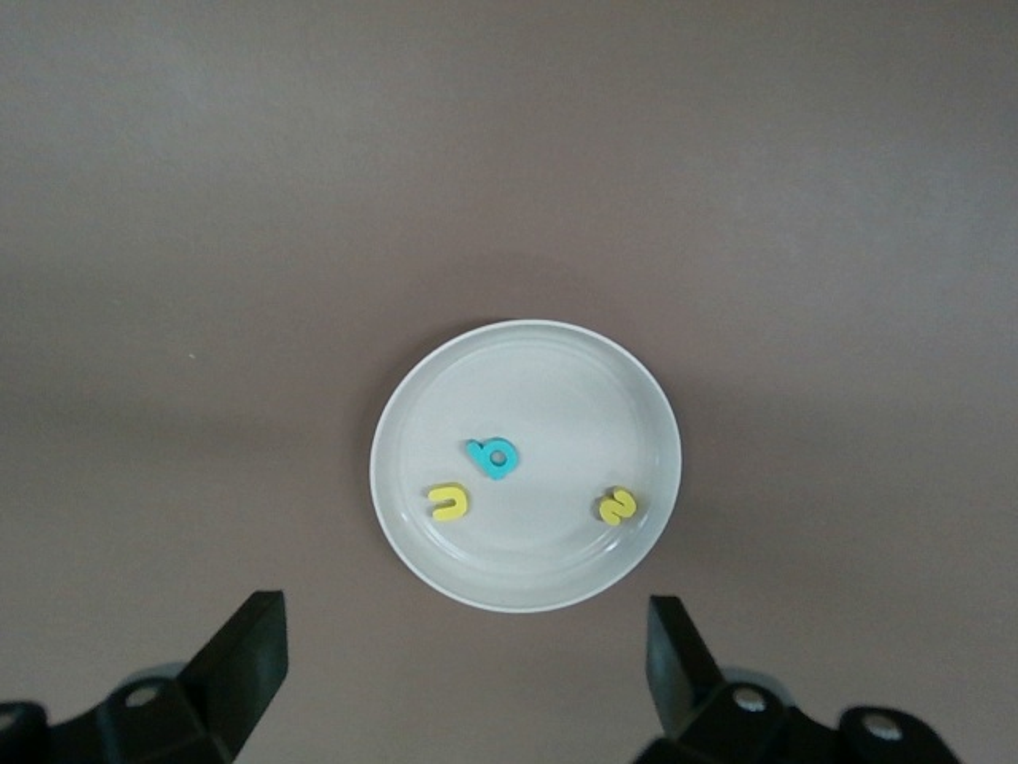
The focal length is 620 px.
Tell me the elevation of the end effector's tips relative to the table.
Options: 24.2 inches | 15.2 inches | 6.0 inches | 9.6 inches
9.6 inches
